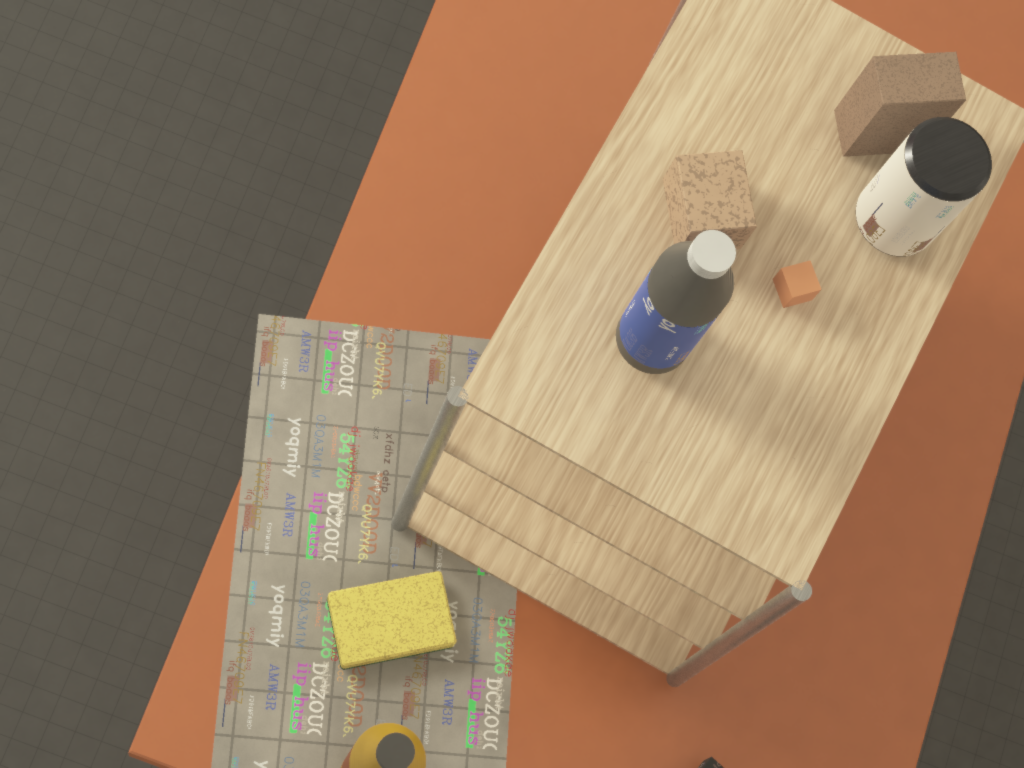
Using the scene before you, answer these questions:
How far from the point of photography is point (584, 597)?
1.903 metres

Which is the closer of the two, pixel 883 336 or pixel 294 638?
pixel 883 336

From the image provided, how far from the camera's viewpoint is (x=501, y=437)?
5.435 ft

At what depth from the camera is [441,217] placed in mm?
1997

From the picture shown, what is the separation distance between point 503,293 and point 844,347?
19.05 inches

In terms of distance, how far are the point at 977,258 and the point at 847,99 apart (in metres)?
0.519

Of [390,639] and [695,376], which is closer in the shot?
[695,376]

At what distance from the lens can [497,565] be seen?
74.78 inches

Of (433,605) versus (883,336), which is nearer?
(883,336)

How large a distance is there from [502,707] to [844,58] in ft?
2.127

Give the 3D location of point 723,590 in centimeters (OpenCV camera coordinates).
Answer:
(16.7, 16.3, 164.8)

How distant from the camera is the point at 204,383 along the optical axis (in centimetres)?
269.7

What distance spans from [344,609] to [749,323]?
1.613 ft

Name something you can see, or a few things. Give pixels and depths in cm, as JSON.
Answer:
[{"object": "sponge", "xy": [391, 620], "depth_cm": 185.0}]

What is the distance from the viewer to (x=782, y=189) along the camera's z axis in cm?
161.1

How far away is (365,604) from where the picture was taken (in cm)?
185.1

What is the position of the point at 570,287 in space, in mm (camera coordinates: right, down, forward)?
(44, -72, 1560)

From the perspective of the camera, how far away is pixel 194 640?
6.043 ft
